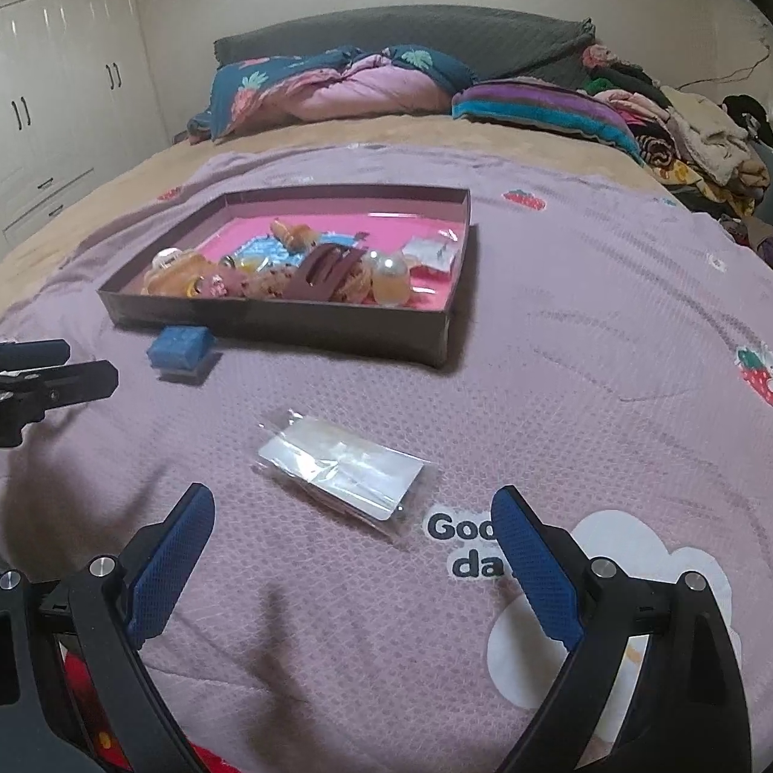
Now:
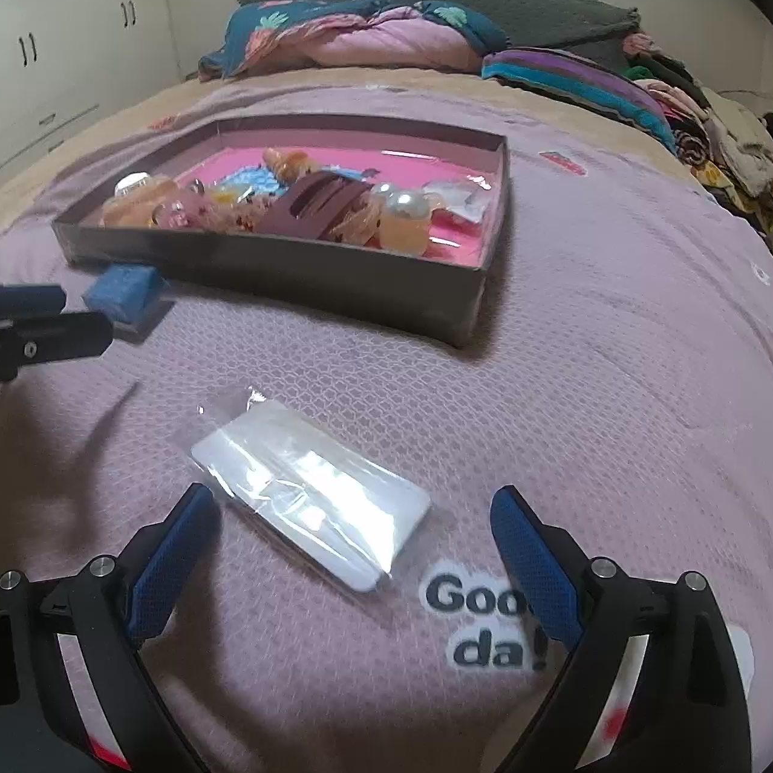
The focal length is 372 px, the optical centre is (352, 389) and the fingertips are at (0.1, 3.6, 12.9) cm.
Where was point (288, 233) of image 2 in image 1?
[307, 298]
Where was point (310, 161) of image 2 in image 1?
[313, 233]
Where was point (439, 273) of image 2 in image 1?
[416, 317]
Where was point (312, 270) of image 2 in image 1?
[328, 323]
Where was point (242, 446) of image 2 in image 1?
[293, 445]
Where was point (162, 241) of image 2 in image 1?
[203, 306]
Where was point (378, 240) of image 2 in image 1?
[372, 295]
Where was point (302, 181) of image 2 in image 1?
[311, 254]
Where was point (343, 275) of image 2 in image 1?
[349, 325]
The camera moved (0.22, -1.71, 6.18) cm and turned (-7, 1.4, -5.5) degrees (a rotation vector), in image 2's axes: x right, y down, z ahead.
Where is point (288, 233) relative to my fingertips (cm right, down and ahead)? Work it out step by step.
Match in image 1: (307, 298)
Lens distortion: too large to triangulate
Estimated depth ~ 15.6 cm
Right of the camera ~ -2.9 cm
Down from the camera ~ -7.1 cm
Offset = (right, down, depth) - fingertips = (-2.9, -7.1, 15.6) - (0.1, 3.6, 12.9) = (-3.0, -10.7, 2.7) cm
Between the fingers? no
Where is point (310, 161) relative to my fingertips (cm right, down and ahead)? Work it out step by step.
Match in image 1: (313, 233)
Lens distortion: too large to triangulate
Estimated depth ~ 23.7 cm
Right of the camera ~ -3.1 cm
Down from the camera ~ -16.9 cm
Offset = (right, down, depth) - fingertips = (-3.1, -16.9, 23.7) - (0.1, 3.6, 12.9) = (-3.2, -20.5, 10.8) cm
Between the fingers? no
